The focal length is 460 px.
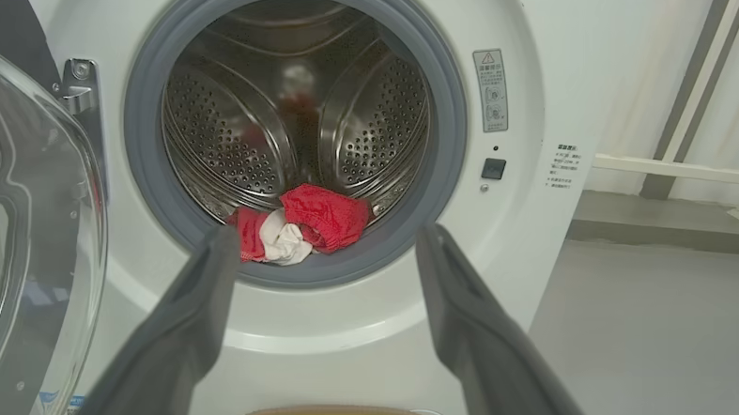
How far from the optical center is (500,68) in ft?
1.406

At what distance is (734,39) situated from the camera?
55.56 inches

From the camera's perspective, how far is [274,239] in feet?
1.750

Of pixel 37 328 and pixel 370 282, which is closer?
pixel 37 328

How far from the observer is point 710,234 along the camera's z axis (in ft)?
4.976

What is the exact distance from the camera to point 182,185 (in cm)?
48.5

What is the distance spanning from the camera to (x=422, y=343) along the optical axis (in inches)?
21.67

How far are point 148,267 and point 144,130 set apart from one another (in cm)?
15.4

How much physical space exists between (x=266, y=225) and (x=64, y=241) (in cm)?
25.7

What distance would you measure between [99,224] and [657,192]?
1.870 meters

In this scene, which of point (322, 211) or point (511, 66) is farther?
point (322, 211)

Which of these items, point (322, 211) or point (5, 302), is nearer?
point (5, 302)

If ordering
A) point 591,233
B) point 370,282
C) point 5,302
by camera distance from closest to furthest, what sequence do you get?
point 5,302
point 370,282
point 591,233

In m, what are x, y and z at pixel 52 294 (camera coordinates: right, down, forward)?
(-0.225, 0.063, 0.308)

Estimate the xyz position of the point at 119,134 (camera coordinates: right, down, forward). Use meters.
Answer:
(-0.233, -0.067, 0.401)

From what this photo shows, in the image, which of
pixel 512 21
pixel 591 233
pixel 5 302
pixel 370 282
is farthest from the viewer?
pixel 591 233

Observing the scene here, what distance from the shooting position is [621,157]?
1.590 m

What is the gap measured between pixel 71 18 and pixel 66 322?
243 mm

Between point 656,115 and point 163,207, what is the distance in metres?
1.633

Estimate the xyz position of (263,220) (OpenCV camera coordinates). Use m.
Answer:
(-0.127, 0.016, 0.544)

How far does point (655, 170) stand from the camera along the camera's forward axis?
1.608 m

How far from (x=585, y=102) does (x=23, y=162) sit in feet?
1.526

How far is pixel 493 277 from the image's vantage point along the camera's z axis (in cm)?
52.0
